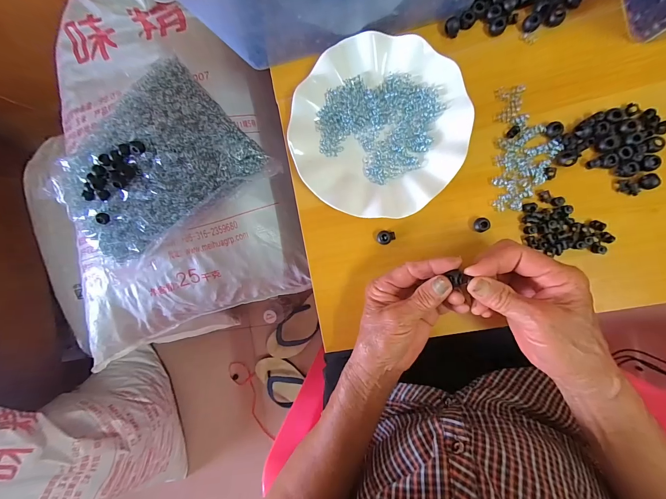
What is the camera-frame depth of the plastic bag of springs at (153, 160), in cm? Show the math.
Edges: (85, 236), (222, 107)
Physical span across the line of sight ≈ 26.4 cm
Apparent span = sqrt((222 - 85)^2 + (236 - 107)^2) = 188 px
Focal length ≈ 300 px
Depth = focal length * physical span / apparent span = 300 * 26.4 / 188 = 42.1 cm
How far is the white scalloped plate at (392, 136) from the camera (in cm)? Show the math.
Edges: (288, 124), (473, 124)
Physical span across the line of sight ≈ 19.7 cm
Apparent span = 473 - 288 = 185 px
Depth = focal length * physical span / apparent span = 300 * 19.7 / 185 = 31.9 cm
